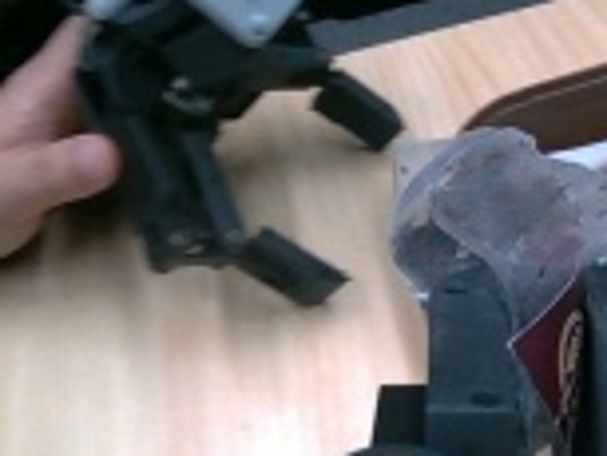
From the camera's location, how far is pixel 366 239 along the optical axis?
1.226 ft

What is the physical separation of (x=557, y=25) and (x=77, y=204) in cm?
25.9

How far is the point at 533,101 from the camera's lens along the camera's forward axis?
315 millimetres

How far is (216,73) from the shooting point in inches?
13.06

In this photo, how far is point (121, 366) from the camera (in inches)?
14.00

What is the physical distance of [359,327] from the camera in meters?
0.341

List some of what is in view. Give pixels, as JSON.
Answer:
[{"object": "clear-wrapped tea bag", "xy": [509, 228]}]

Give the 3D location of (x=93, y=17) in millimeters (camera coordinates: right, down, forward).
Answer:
(-71, -73, 324)

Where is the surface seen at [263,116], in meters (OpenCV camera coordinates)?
(-0.018, -0.056, 0.453)

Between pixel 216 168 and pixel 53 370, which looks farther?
pixel 53 370

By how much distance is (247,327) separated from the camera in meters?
0.355

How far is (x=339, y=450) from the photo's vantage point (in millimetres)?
304

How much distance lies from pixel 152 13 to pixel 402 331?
0.476ft

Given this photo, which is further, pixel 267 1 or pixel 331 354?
pixel 331 354

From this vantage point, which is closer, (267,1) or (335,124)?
(267,1)

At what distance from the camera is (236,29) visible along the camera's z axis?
0.292 metres

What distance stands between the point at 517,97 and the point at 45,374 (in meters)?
0.215

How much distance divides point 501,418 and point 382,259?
0.291 metres
